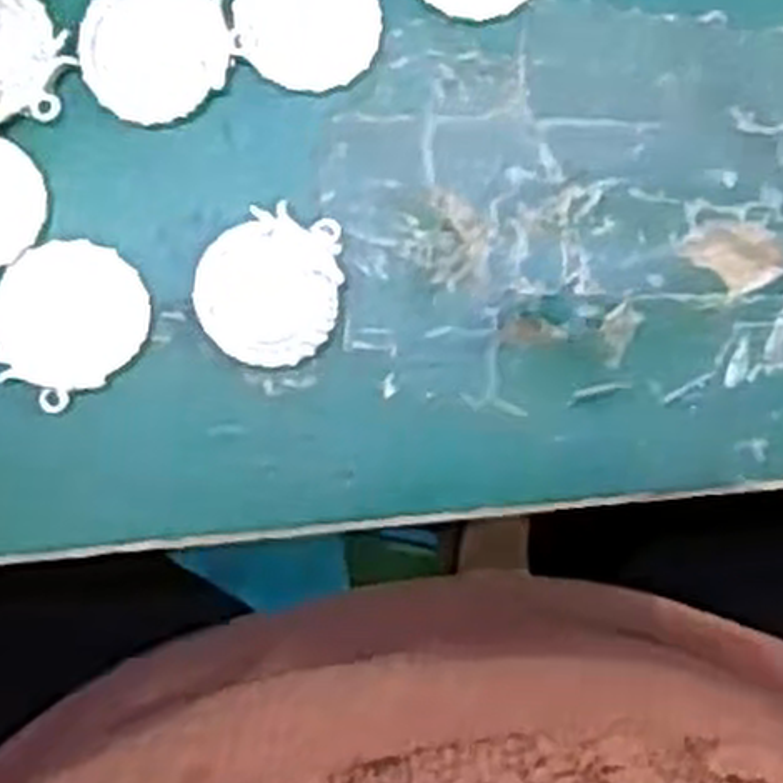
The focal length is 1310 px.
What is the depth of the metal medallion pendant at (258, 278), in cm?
25.2
